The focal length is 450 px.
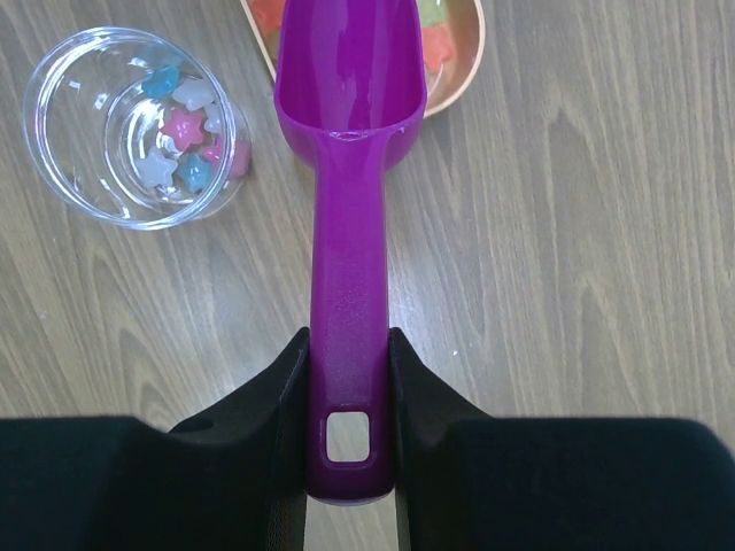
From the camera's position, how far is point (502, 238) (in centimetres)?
27.4

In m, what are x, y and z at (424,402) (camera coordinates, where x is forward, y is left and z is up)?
(0.087, -0.010, -0.024)

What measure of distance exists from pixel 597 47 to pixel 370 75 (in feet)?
0.507

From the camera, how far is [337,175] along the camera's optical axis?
14.6 centimetres

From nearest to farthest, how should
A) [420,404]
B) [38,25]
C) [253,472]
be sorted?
[253,472] < [420,404] < [38,25]

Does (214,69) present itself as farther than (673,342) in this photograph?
No

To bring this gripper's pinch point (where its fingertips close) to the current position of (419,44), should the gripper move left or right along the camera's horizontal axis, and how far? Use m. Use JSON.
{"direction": "right", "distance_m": 0.026}

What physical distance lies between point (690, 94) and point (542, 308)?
0.154 metres

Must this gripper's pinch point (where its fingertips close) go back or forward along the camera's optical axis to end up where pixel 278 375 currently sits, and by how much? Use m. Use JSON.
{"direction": "back", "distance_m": 0.046}

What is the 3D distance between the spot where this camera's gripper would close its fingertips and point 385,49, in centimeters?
12.4

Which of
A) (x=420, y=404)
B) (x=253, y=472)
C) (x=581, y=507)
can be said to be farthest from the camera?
(x=420, y=404)

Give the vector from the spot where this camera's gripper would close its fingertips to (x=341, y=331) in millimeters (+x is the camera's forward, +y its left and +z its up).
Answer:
(-25, 2, 5)

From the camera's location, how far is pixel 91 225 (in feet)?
0.827

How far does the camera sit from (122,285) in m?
0.260

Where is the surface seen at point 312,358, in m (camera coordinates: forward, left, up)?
(0.120, 0.015, -0.021)

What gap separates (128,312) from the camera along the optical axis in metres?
0.263

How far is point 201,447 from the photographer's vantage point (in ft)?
0.149

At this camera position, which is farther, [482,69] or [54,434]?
[482,69]

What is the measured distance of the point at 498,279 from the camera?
0.915 feet

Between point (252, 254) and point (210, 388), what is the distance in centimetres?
8.8

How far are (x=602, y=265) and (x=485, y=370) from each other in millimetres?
99

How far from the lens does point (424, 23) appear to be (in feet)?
0.767

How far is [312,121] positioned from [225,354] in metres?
0.155

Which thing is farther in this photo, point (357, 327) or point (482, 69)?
point (482, 69)

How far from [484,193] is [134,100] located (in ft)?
0.656

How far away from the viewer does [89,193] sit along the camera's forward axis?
24.9 centimetres

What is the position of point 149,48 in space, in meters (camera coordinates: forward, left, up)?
(0.205, 0.102, 0.106)
